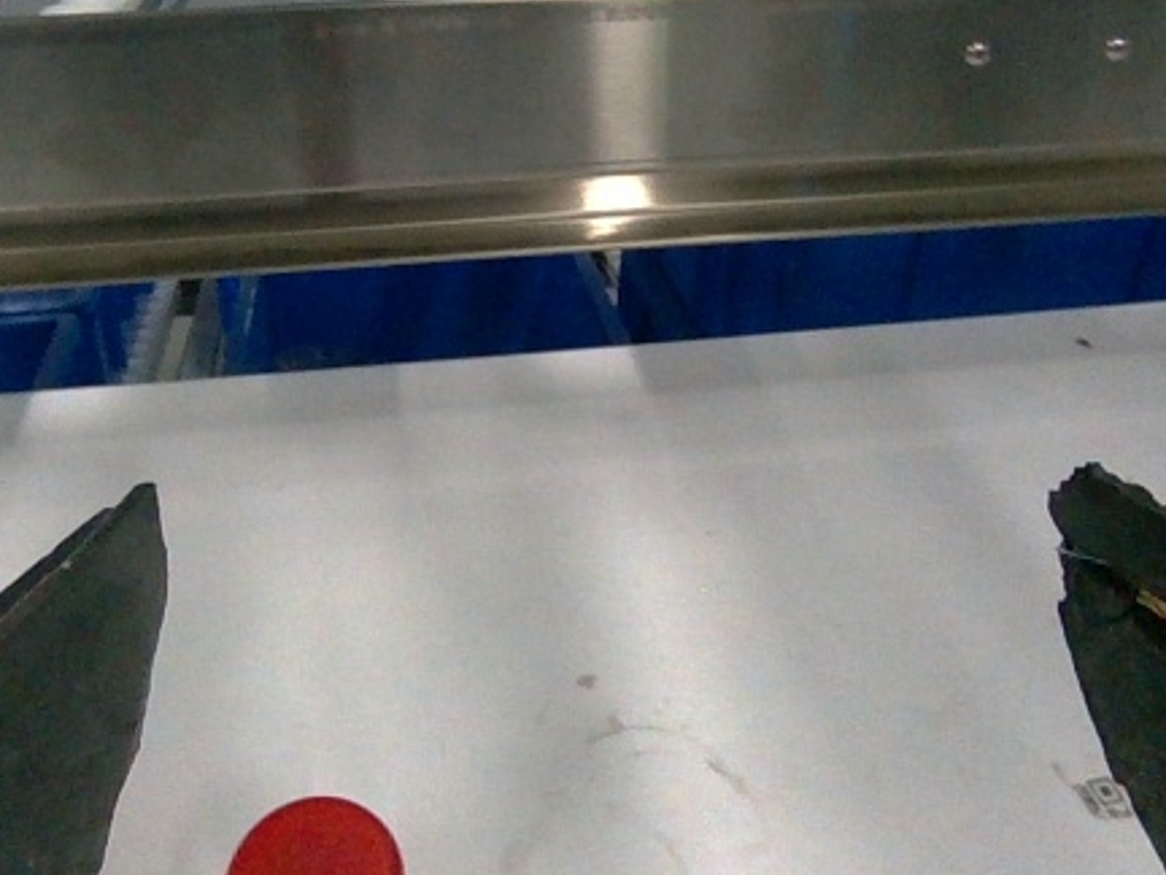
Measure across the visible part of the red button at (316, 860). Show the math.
Physical size ≈ 3.6 cm
Edges: (230, 860), (403, 860)
Size in pixels = 403 − 230 = 173 px
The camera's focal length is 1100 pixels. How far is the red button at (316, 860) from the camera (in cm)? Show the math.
Depth = focal length × physical size ÷ size in pixels = 1100 × 3.6 ÷ 173 = 22.9 cm
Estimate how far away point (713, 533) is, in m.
0.40
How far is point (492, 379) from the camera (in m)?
0.47
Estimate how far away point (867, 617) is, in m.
0.37
